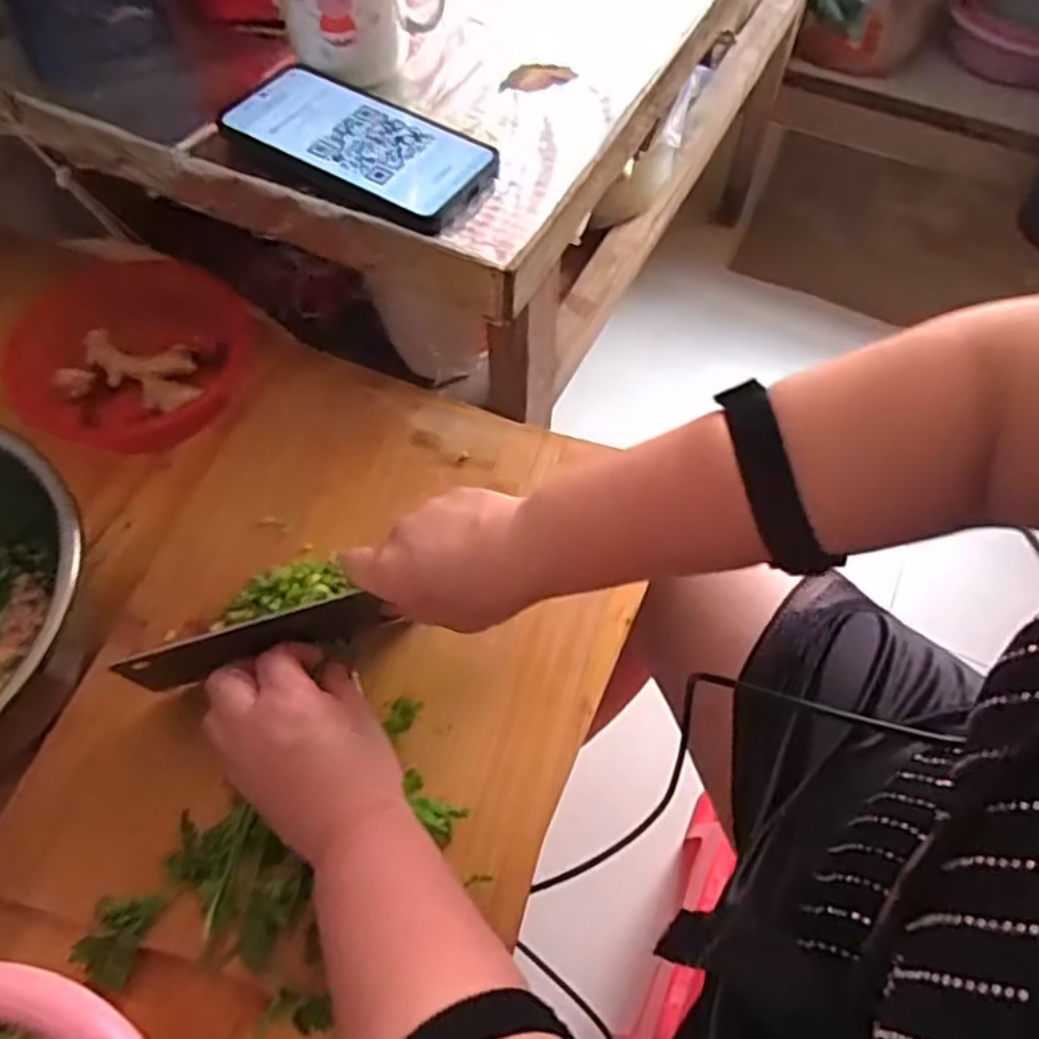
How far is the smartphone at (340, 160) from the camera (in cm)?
46.9
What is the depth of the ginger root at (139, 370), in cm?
60.5
